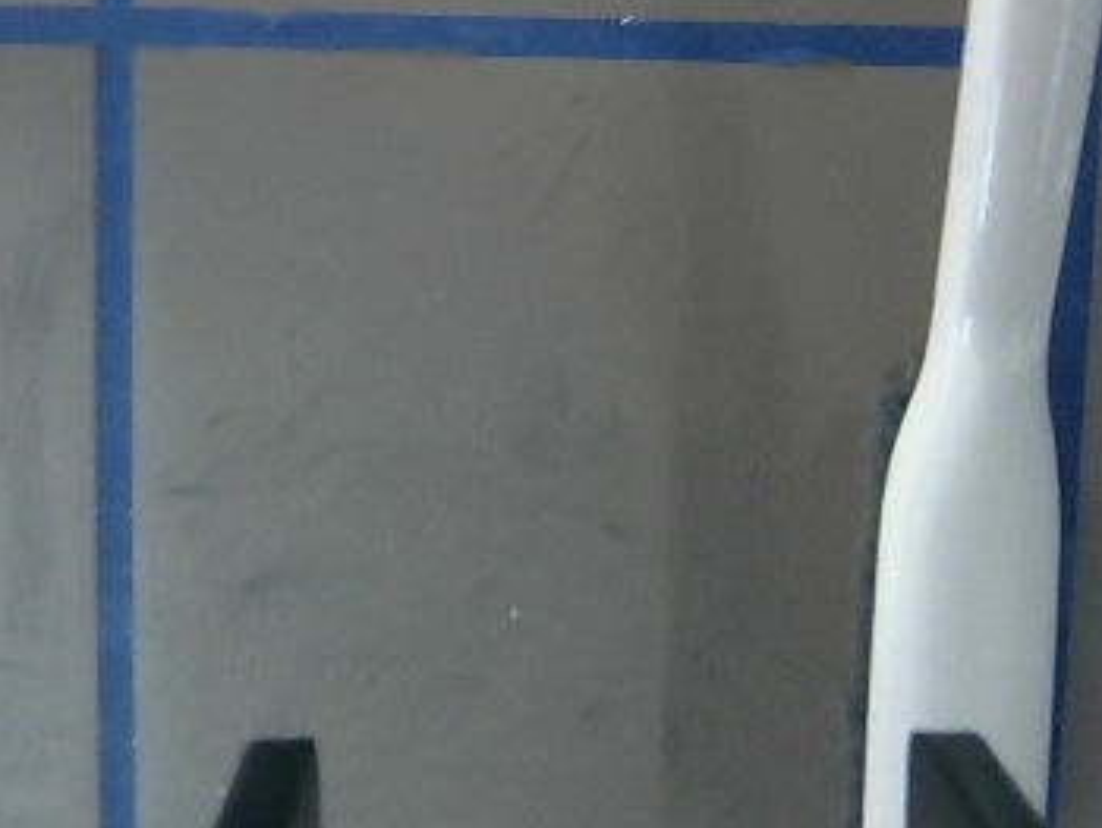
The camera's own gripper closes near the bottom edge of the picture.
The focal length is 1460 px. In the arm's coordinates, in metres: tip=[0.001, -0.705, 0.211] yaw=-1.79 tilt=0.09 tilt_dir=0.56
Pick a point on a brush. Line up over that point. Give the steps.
Brush: pixel (961, 624)
Spot straight below the gripper: (613, 478)
Offset right in the image ≈ 0.073 m
Offset up in the image ≈ -0.022 m
Image right, in the arm's axes = (cos(yaw), sin(yaw)) = (cos(-1.79), sin(-1.79)) = (-0.217, -0.976)
Image up, in the arm's axes = (-sin(yaw), cos(yaw)) = (0.976, -0.217)
Move = offset right × image right + offset up × image up = 0.073 × (-0.217, -0.976) + (-0.022) × (0.976, -0.217) = (-0.037, -0.066) m
New position = tip + move = (0.001, -0.705) + (-0.037, -0.066) = (-0.036, -0.771) m
Distance to move = √((-0.037)² + (-0.066)²) = 0.076 m
Lined up before moving (within 0.02 m)? 0.076 ≥ 0.02, so no
